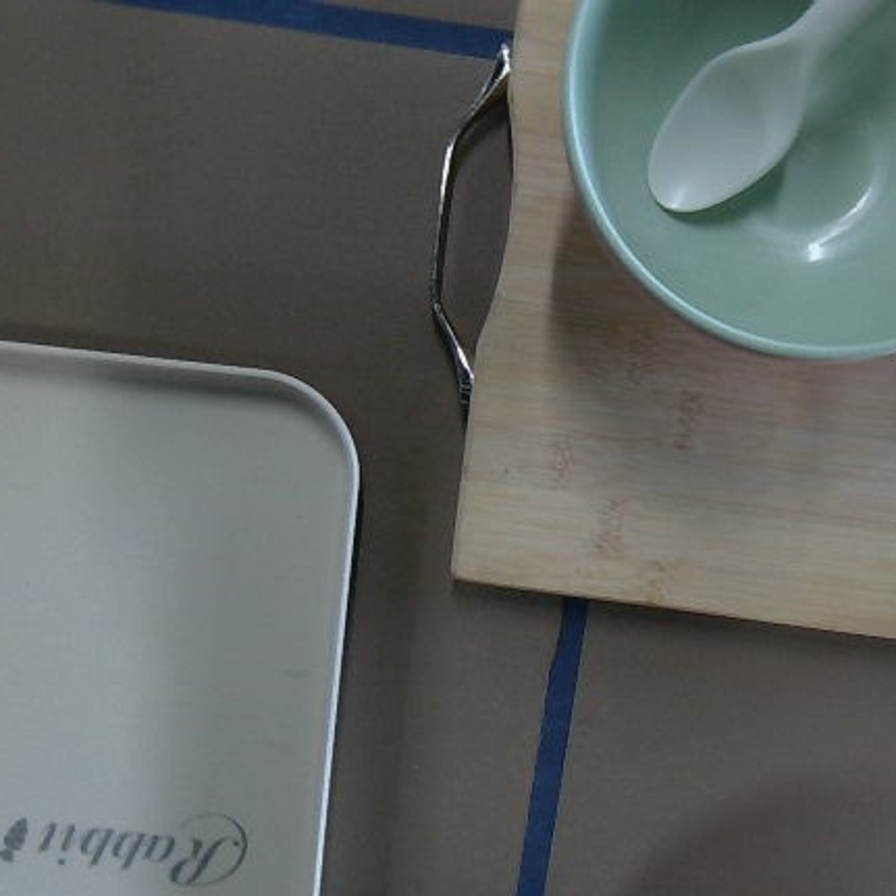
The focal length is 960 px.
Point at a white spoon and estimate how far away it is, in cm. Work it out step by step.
Position in the image: (732, 123)
Edge pixels: (709, 62), (801, 123)
Size in the image = √((801 − 709)² + (123 − 62)²) = 110 px
True size ≈ 3.1 cm
Depth = focal length × true size / size in the image = 960 × 3.1 / 110 = 27.1 cm
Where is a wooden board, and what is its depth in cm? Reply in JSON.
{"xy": [894, 497], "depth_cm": 32.0}
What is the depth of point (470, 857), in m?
0.34
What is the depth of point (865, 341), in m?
0.24
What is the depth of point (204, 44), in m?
0.32
